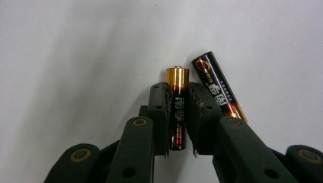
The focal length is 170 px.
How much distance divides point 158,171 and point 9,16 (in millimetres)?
144

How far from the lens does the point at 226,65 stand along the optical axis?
0.109 m

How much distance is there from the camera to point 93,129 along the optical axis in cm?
11.2

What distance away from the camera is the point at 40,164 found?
0.371ft

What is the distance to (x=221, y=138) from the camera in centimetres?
6.4

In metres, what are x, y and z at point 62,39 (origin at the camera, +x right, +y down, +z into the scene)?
(-0.066, -0.035, 0.110)

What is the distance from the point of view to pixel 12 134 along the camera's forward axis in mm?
112

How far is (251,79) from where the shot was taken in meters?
0.110

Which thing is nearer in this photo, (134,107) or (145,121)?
(145,121)

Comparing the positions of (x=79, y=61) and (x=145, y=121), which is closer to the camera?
(x=145, y=121)

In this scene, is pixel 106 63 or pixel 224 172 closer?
pixel 224 172

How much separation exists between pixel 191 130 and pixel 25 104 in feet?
0.367

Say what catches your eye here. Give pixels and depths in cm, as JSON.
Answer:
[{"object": "black-and-gold AA battery", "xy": [176, 111], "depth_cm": 9.0}]

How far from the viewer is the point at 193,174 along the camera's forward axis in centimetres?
11.3

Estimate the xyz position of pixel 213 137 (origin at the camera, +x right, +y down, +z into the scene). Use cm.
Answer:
(2.3, 2.0, 7.2)

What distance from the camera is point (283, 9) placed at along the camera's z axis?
0.353 feet

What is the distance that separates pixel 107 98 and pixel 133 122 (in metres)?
0.050

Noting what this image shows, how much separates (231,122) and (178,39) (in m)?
0.065
